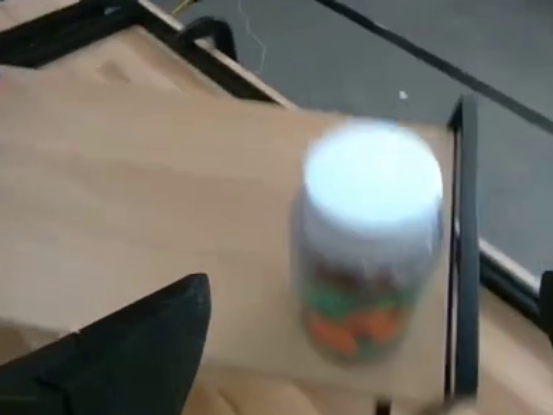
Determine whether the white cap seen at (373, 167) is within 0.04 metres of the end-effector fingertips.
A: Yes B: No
B
